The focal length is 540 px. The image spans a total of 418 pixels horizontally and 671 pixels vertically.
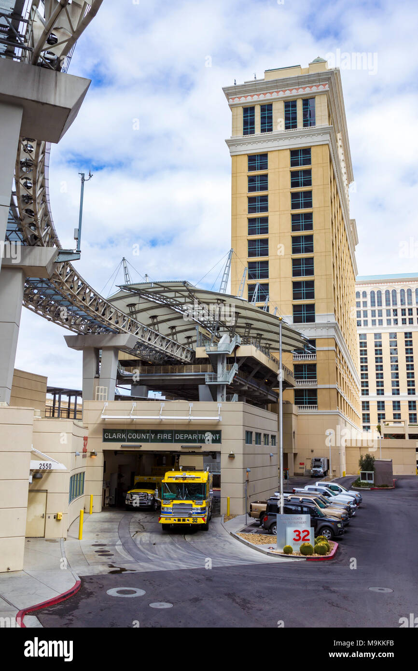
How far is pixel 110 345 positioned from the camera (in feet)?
151

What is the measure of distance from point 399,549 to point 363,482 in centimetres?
3874

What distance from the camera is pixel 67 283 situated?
1353 inches

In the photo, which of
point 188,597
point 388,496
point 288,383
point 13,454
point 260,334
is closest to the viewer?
point 188,597

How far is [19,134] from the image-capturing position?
1806cm

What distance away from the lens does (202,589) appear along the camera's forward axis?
621 inches

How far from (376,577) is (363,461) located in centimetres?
4776

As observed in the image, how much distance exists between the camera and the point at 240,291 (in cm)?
7106

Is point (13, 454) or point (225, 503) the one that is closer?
point (13, 454)

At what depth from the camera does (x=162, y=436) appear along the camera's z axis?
109 ft

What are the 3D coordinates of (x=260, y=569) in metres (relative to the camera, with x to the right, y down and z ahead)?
(1.80, 8.14, 18.92)

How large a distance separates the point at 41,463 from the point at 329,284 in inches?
2535

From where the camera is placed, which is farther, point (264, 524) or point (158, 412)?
point (158, 412)

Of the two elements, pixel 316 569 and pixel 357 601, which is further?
pixel 316 569

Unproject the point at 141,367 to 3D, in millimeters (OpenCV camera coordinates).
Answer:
(-7580, 3613, 61312)

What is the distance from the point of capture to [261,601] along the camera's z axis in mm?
14453

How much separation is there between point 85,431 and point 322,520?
14.1m

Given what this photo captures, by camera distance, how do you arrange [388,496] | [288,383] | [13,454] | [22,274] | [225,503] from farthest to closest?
[288,383] > [388,496] > [225,503] > [22,274] > [13,454]

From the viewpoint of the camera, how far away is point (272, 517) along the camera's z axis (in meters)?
27.2

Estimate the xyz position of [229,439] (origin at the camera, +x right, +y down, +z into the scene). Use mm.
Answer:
(1198, 6219, 32562)

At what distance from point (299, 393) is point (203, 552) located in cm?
5877

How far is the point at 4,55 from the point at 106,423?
21337 millimetres

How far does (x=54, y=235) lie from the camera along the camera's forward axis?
28531 mm
